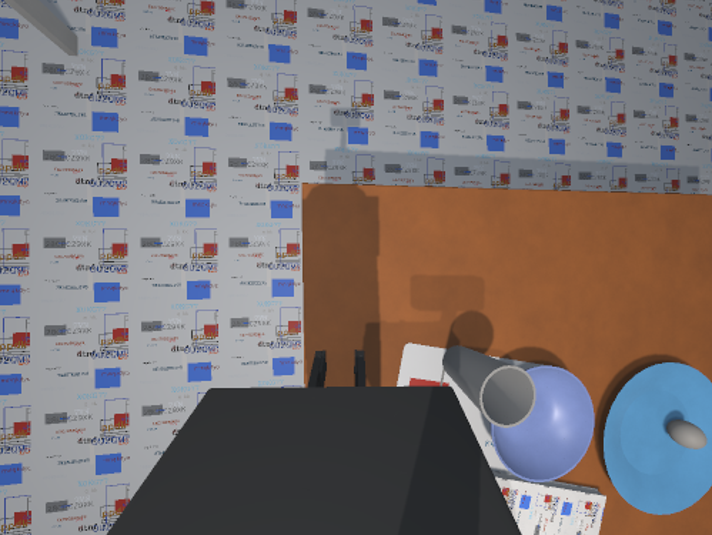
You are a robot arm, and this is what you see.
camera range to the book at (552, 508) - 39 cm
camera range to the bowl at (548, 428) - 40 cm
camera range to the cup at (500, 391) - 33 cm
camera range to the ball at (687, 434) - 40 cm
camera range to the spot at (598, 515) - 40 cm
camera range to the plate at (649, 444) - 43 cm
